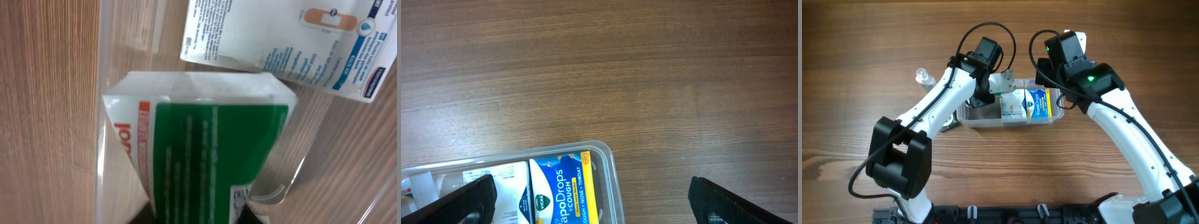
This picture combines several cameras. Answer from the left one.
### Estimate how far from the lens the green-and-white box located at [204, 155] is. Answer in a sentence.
From where the picture was taken, the green-and-white box located at [204, 155] is about 6.3 centimetres away.

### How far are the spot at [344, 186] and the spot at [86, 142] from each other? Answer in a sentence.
As the crow flies, the spot at [344, 186] to the spot at [86, 142] is 24.5 centimetres.

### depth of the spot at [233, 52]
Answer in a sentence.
The z-distance from the camera to the spot at [233, 52] is 11.2 centimetres.

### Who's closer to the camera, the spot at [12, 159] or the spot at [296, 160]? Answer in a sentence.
The nearer to the camera, of the spot at [12, 159] and the spot at [296, 160], is the spot at [296, 160].

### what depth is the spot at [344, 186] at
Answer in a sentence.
From the lens, the spot at [344, 186] is about 17.1 centimetres away.

